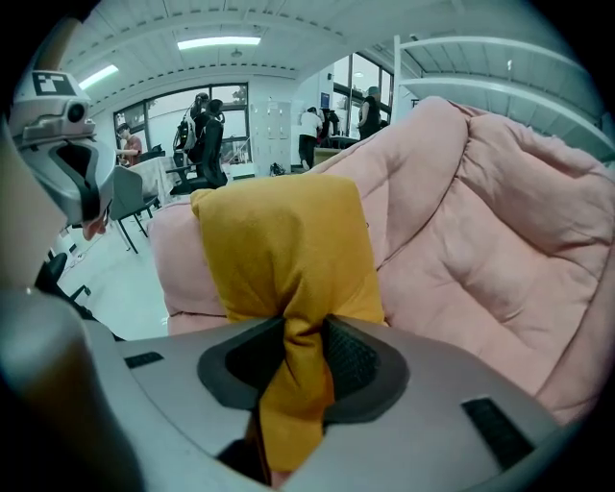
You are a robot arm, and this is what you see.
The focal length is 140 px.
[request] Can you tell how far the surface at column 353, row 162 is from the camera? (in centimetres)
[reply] 22.4 cm.
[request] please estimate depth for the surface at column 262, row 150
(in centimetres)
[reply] 310.4 cm.
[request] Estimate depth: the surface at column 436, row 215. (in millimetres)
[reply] 216 mm.
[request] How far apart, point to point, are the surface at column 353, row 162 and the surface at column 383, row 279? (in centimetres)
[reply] 21.4 cm.
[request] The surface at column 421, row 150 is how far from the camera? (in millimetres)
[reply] 196 mm.
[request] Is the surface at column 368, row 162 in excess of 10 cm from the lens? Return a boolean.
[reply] True
